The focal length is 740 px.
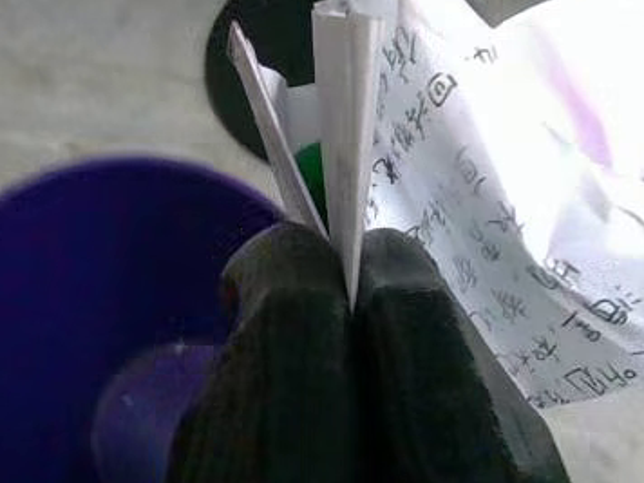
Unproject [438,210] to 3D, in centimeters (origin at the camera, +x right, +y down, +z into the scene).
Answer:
(1.9, -0.5, 12.1)

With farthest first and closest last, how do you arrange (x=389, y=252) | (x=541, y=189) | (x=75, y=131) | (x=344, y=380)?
(x=75, y=131) > (x=541, y=189) > (x=389, y=252) > (x=344, y=380)

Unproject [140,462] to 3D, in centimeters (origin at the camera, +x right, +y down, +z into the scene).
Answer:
(-16.5, 20.0, 66.3)

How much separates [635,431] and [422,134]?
26.74 inches

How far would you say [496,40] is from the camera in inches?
4.57

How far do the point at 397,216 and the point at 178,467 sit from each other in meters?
0.072

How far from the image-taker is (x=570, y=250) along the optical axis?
10.9cm

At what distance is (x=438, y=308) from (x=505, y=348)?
60 mm

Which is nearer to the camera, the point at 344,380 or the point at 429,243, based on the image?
the point at 344,380

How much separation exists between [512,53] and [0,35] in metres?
0.841

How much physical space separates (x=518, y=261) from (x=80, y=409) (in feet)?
1.969

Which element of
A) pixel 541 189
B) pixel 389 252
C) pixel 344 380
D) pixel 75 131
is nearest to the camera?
pixel 344 380

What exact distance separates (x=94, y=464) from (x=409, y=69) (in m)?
0.626

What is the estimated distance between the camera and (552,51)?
118 millimetres

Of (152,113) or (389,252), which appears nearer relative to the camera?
(389,252)

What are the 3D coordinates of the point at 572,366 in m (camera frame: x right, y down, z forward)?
(0.040, 0.020, 0.122)

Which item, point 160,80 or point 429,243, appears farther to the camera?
point 160,80

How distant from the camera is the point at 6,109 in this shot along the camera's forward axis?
2.628 feet

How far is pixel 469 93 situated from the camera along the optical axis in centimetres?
10.8

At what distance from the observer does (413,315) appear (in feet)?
0.232

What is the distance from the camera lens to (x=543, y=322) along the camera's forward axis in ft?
0.390

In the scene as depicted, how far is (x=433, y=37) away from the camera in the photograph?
0.108 metres

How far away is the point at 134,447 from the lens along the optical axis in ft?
2.191
